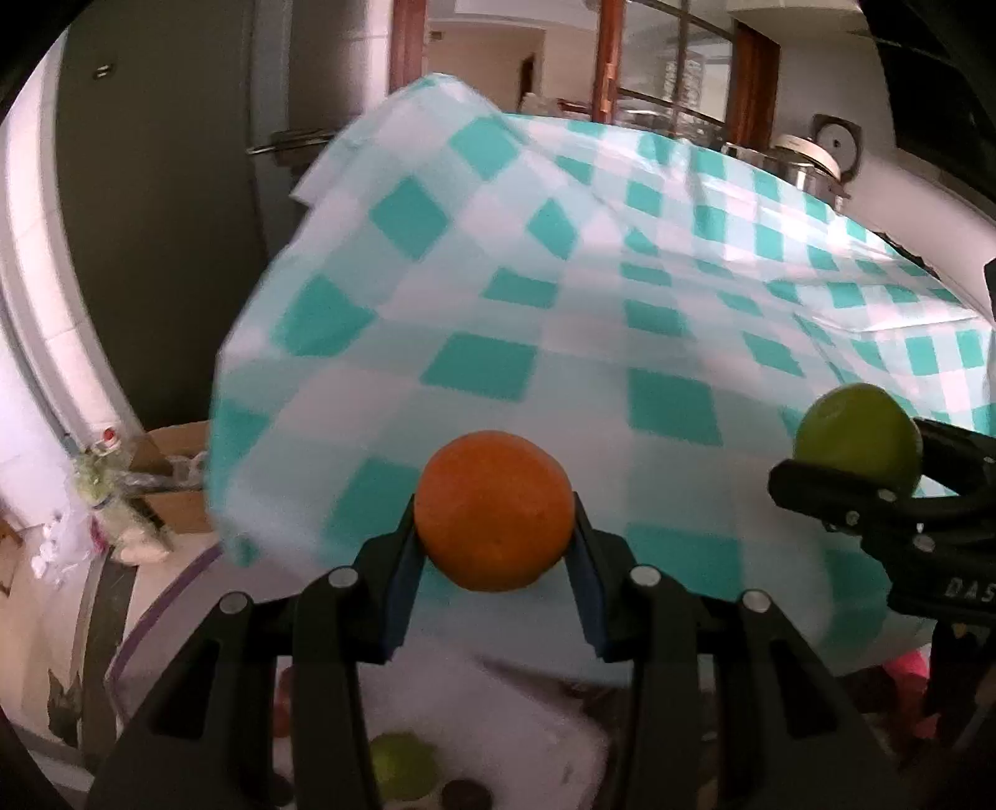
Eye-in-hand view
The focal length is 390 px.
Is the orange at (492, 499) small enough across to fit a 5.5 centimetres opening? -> yes
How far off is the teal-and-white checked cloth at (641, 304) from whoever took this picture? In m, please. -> 0.305 metres from the camera.
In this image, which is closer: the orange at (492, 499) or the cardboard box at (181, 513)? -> Pretty sure it's the orange.
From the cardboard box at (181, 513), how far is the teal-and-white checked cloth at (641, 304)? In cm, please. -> ~106.7 centimetres
